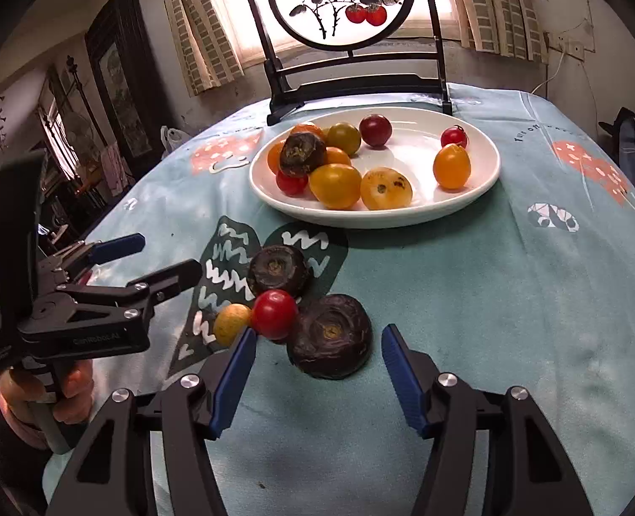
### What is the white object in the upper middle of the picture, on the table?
It is a plate holding small tomatoes and other fruit.

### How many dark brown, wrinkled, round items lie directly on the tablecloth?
There are two dark brown, wrinkled, round items directly on the tablecloth.

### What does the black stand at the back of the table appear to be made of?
Black metal

### The orange oval tomato near (x=451, y=165) or the small yellow fruit near (x=232, y=323), farther from camera?
orange oval tomato

